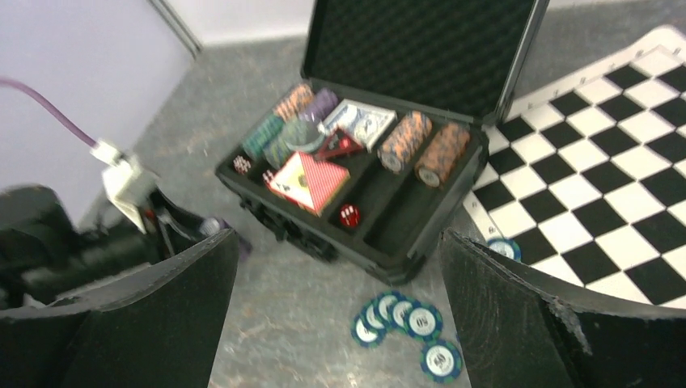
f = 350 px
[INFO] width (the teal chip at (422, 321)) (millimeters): 40
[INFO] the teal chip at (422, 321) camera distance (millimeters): 364
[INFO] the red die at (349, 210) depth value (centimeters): 40.6
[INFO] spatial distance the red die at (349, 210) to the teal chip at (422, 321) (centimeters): 14.3
